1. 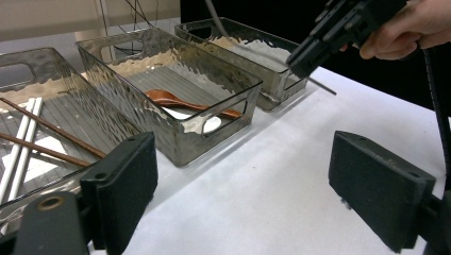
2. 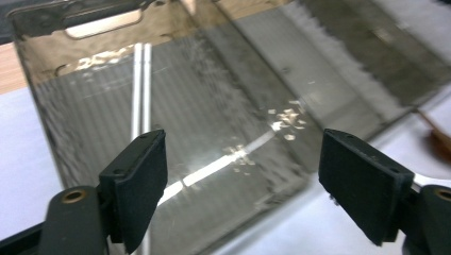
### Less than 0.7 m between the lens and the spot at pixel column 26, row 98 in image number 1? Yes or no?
Yes.

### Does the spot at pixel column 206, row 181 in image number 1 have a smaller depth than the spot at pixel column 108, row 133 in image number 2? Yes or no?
No.

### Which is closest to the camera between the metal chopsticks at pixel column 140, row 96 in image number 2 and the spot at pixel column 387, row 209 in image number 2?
The spot at pixel column 387, row 209 in image number 2.

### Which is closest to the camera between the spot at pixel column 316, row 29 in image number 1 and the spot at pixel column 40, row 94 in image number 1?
The spot at pixel column 316, row 29 in image number 1.

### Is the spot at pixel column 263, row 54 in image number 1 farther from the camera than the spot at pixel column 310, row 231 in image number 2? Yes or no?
Yes.

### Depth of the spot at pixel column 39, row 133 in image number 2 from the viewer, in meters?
0.235 m.

